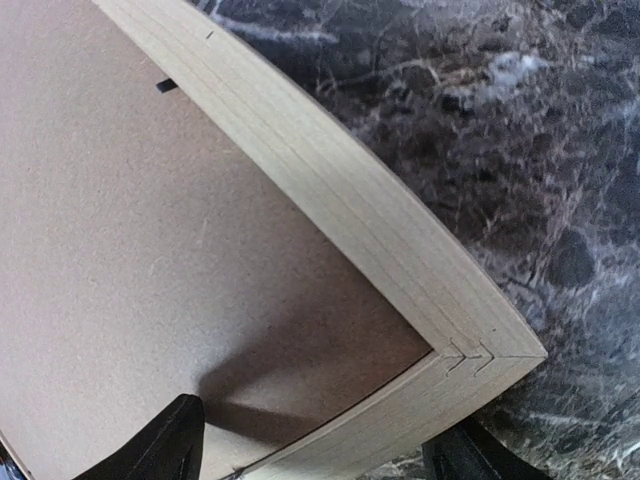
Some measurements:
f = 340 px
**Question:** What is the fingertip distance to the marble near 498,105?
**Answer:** about 4.0 inches

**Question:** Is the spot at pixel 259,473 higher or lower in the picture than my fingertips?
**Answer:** lower

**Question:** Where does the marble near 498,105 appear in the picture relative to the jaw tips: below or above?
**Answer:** above

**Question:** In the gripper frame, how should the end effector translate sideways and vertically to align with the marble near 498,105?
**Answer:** right: 1.9 inches, up: 3.4 inches

